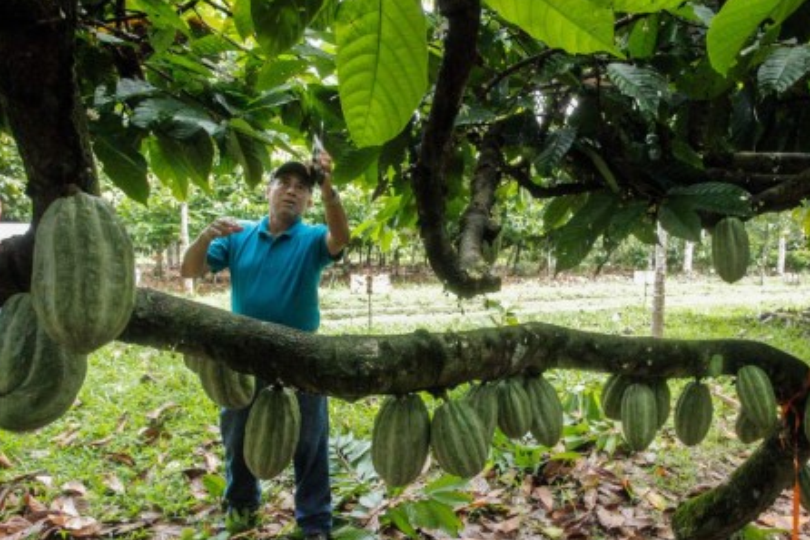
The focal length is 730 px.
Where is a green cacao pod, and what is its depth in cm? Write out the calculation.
Position in the image: (82, 273)
Endpoints: (79, 193), (86, 353)
Span in pixels = sqrt((86 - 79)^2 + (353 - 193)^2) = 160 px
Real span ≈ 22.8 cm
Depth = focal length * real span / span in pixels = 730 * 22.8 / 160 = 104.0 cm
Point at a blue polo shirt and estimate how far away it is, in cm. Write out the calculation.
Position in the image: (275, 271)
Endpoints: (213, 240), (318, 295)
Span in pixels = sqrt((318 - 213)^2 + (295 - 240)^2) = 119 px
Real span ≈ 52.8 cm
Depth = focal length * real span / span in pixels = 730 * 52.8 / 119 = 323.9 cm
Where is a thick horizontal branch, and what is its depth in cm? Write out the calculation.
Position in the image: (427, 350)
Endpoints: (122, 339), (803, 366)
Span in pixels = sqrt((803 - 122)^2 + (366 - 339)^2) = 682 px
Real span ≈ 133.7 cm
Depth = focal length * real span / span in pixels = 730 * 133.7 / 682 = 143.1 cm
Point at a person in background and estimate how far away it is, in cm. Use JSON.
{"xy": [291, 302], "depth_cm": 324.4}
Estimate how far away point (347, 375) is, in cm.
136.2
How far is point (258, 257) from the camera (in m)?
3.26
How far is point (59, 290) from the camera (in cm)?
103.1
